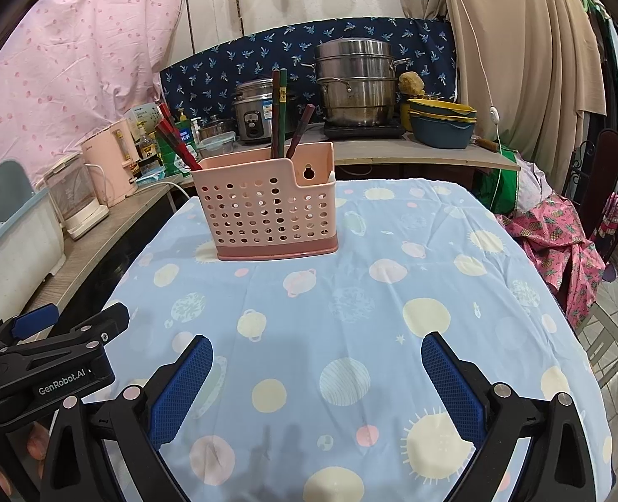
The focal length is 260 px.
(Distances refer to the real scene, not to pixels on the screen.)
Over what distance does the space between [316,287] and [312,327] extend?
5.8 cm

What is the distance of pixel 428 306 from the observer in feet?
0.865

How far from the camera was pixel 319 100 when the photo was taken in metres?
1.085

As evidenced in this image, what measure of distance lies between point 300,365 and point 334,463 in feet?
0.335

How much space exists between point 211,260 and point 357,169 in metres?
0.495

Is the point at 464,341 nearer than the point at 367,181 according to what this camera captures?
Yes

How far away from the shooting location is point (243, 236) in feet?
1.171

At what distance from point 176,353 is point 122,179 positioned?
0.670 meters

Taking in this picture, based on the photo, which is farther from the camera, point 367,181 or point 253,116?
point 253,116

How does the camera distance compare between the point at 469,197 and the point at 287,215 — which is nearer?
the point at 287,215

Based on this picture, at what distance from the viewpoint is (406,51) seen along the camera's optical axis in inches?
33.47

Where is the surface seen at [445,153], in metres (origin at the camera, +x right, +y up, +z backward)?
(0.408, 0.302, -0.663)

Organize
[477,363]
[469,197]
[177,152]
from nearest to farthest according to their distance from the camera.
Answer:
[477,363]
[177,152]
[469,197]

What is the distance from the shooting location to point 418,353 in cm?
22.2

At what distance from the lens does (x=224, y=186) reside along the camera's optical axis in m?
0.311

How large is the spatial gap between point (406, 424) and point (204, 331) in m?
0.237

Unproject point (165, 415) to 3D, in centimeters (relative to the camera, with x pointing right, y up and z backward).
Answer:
(-4.9, -5.4, -6.4)

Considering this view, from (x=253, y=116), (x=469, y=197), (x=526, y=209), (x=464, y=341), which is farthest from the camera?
(x=253, y=116)

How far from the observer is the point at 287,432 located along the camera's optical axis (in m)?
0.179

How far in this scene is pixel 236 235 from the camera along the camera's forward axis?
357 mm

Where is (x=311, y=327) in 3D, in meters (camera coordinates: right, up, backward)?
(0.003, -0.081, -0.267)

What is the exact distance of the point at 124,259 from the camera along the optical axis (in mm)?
601

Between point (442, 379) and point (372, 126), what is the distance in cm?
87.5
